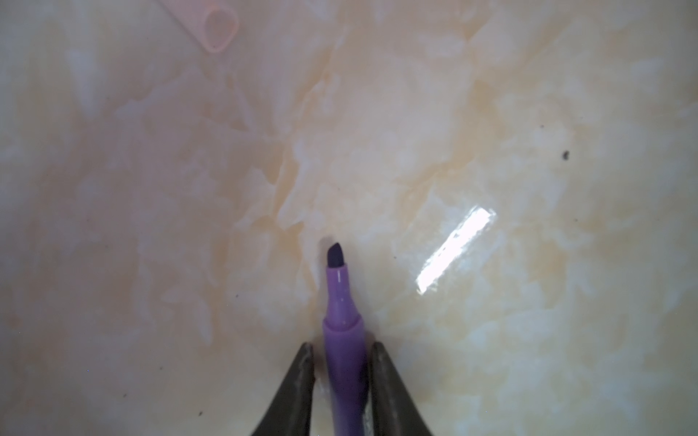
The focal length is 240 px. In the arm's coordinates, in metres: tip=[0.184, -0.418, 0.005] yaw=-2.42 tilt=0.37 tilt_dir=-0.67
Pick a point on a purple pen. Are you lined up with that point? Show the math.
Purple pen: at (343, 324)
Spot straight below the gripper: (337, 358)
Offset right in the image ≈ 0.002 m
Offset up in the image ≈ 0.017 m
Image right, in the arm's axes = (cos(yaw), sin(yaw)) = (cos(-2.42), sin(-2.42)) = (-0.751, -0.661)
Image up, in the arm's axes = (-sin(yaw), cos(yaw)) = (0.661, -0.751)
Move = offset right · image right + offset up · image up = 0.002 · (-0.751, -0.661) + 0.017 · (0.661, -0.751) = (0.010, -0.014) m
Target = tip + move = (0.184, -0.418) + (0.010, -0.014) = (0.194, -0.432) m
Distance to move = √(0.010² + (-0.014)²) = 0.017 m
Lined up (within 0.02 m)? 0.017 < 0.02, so yes
